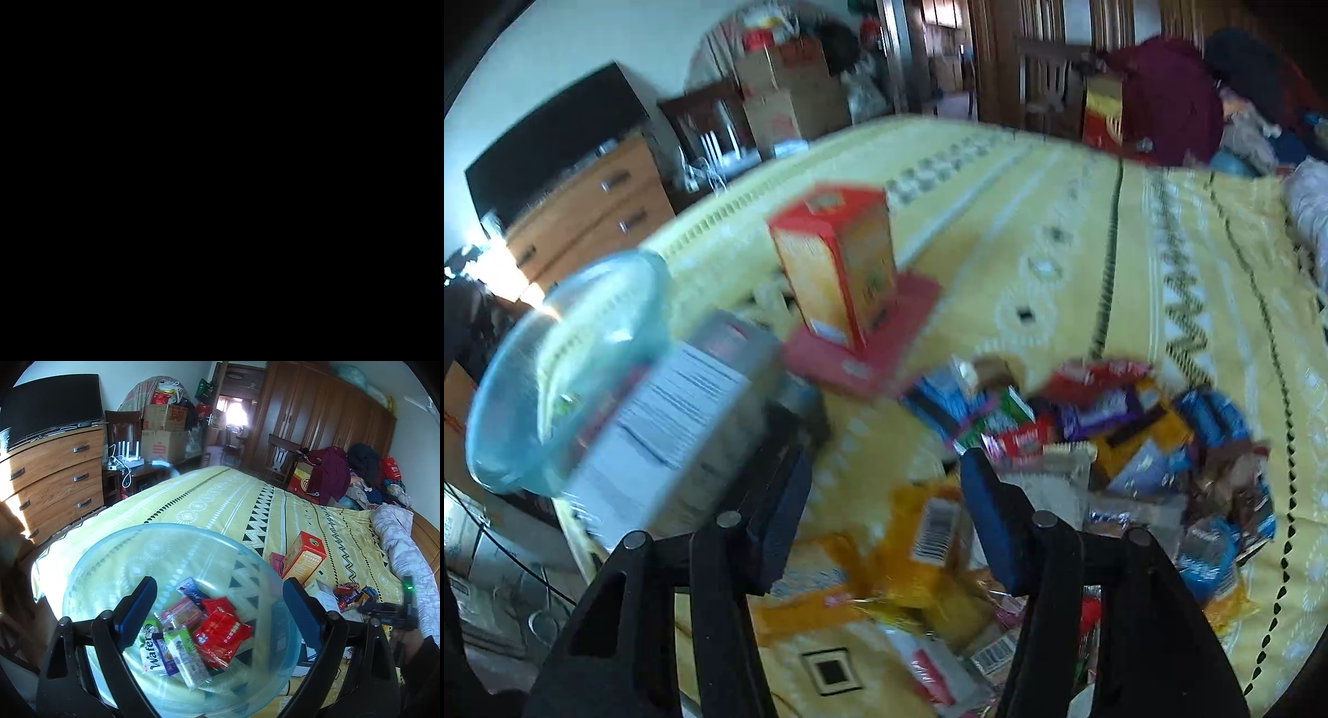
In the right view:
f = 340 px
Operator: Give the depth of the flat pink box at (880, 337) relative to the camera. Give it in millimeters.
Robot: 335 millimeters
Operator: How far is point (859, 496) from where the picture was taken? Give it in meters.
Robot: 0.254 meters
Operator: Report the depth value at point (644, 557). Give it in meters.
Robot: 0.054 meters
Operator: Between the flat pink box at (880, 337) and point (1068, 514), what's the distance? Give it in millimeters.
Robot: 234 millimeters
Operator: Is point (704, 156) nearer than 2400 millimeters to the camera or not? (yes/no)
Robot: yes
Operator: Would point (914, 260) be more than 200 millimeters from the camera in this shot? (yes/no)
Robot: yes
